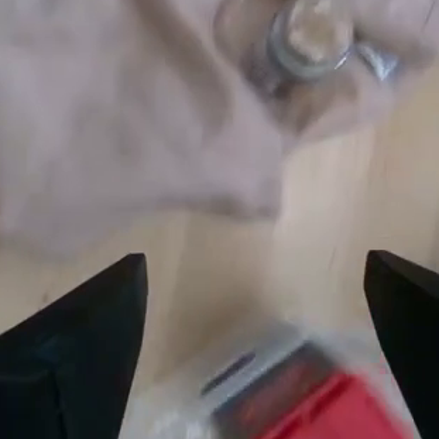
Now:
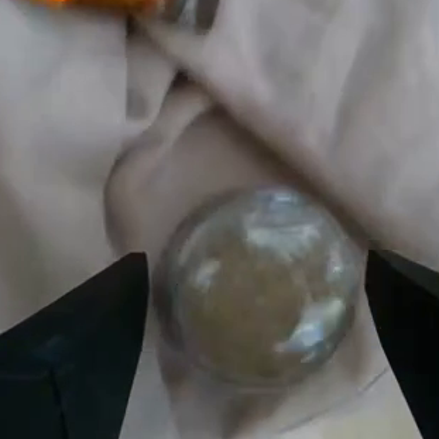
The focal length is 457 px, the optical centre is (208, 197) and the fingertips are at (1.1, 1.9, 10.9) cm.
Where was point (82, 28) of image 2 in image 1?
out of view
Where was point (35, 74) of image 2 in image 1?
out of view
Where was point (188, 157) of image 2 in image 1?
[252, 4]
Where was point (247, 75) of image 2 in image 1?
out of view
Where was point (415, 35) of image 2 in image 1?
out of view
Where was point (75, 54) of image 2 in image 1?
out of view
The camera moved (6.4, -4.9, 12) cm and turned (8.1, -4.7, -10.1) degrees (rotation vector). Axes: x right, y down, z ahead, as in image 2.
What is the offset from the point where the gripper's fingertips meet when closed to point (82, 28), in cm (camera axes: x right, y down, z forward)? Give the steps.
Same point in image 1: out of view, so can't triangulate
Depth ~ 12.8 cm
Right of the camera = (x - centre x) * depth / focal length = (82 - 208) * 12.8 / 457 = -3.5 cm
Down from the camera = (y - centre y) * depth / focal length = (28 - 197) * 12.8 / 457 = -4.7 cm
From the fingertips = (right, down, depth) - fingertips = (-3.5, -4.7, 12.8) - (1.1, 1.9, 10.9) = (-4.6, -6.6, 1.9) cm
Is that point where the fingertips would close? no
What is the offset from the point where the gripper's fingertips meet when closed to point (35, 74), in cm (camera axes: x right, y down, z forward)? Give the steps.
Same point in image 1: out of view, so can't triangulate
Depth ~ 12.1 cm
Right of the camera = (x - centre x) * depth / focal length = (35 - 208) * 12.1 / 457 = -4.6 cm
Down from the camera = (y - centre y) * depth / focal length = (74 - 197) * 12.1 / 457 = -3.3 cm
From the fingertips = (right, down, depth) - fingertips = (-4.6, -3.3, 12.1) - (1.1, 1.9, 10.9) = (-5.7, -5.2, 1.2) cm
Is that point where the fingertips would close? no
